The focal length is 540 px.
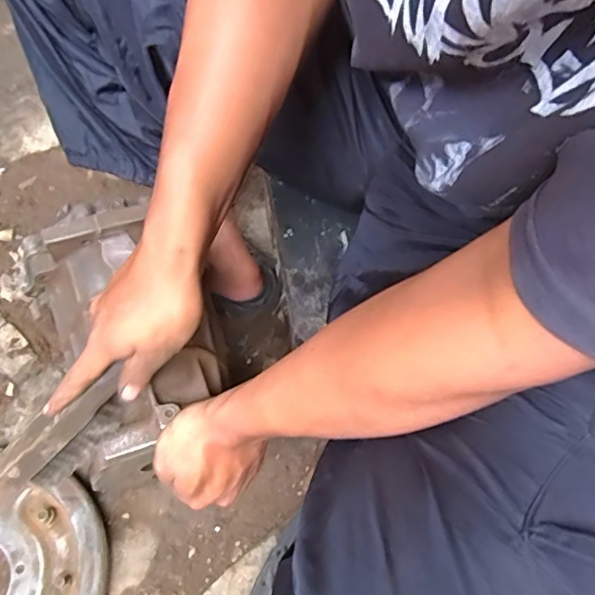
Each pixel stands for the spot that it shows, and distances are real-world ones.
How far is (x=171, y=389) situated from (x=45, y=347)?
0.372 metres

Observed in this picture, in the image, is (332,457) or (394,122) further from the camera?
(394,122)

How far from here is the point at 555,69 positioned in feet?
0.855

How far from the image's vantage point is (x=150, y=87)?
51.7 cm

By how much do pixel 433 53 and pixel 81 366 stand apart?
313mm

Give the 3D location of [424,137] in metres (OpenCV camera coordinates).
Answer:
(0.077, -0.096, 0.341)

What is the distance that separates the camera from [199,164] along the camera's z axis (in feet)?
1.155

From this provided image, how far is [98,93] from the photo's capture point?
546 millimetres

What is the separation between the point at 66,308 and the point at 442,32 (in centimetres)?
41.5

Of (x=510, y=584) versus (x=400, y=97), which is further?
(x=400, y=97)

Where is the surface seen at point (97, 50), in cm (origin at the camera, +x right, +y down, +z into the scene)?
(-18.6, -22.7, 51.2)

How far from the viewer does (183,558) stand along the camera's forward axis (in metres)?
0.610

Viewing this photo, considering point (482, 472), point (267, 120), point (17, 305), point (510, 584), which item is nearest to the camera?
point (510, 584)

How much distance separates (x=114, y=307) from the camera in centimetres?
37.2

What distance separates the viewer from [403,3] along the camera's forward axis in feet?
0.893

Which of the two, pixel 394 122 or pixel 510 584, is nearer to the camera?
pixel 510 584

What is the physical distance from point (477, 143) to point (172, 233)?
0.632 ft

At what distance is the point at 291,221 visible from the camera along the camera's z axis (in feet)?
1.888

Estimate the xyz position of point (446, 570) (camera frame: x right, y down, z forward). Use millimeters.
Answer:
(57, 105, 199)

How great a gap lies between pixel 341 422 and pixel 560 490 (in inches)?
4.61

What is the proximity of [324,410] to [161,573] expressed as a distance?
42.9 cm

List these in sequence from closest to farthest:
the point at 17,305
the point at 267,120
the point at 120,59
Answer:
1. the point at 267,120
2. the point at 120,59
3. the point at 17,305

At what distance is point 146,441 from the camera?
439mm
